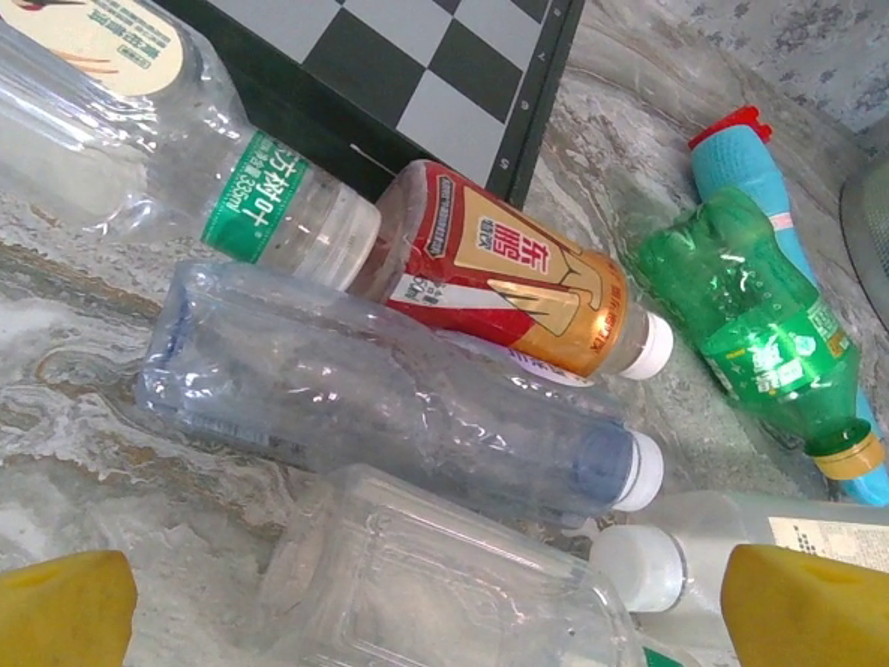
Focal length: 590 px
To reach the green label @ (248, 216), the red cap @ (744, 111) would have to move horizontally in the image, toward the left.
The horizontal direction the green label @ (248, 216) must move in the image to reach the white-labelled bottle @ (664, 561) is right.
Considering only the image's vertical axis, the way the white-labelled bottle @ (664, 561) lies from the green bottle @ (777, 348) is down.
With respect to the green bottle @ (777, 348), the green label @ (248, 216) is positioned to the left in the frame.
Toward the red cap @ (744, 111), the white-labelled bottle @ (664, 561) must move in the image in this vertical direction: up.
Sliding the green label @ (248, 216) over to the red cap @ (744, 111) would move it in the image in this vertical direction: up.
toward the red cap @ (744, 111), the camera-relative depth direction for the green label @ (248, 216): farther
